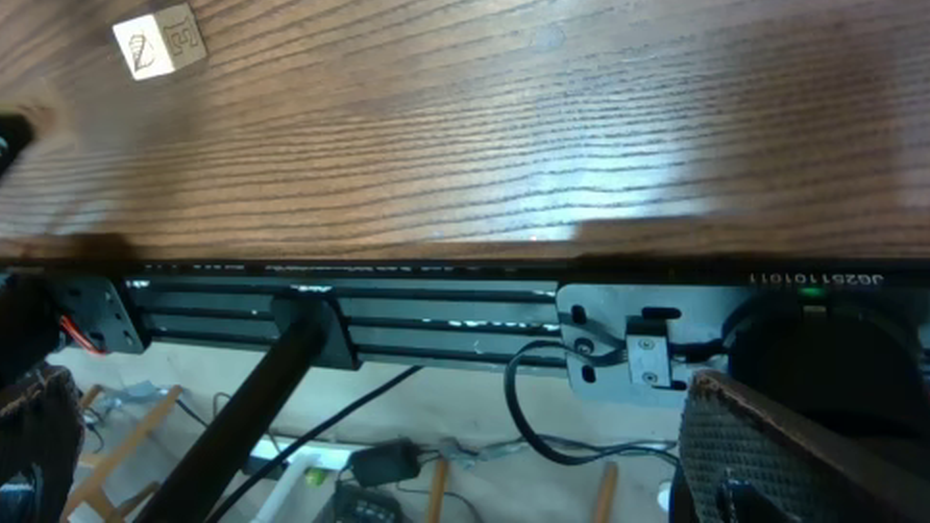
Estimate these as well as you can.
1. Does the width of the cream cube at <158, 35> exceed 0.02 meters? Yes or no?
yes
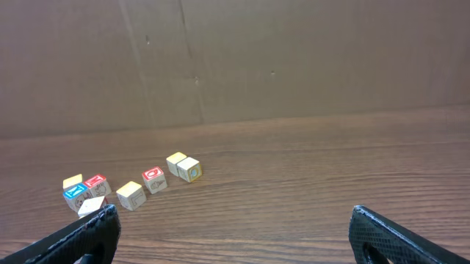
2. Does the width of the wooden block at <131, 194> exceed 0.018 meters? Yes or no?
yes
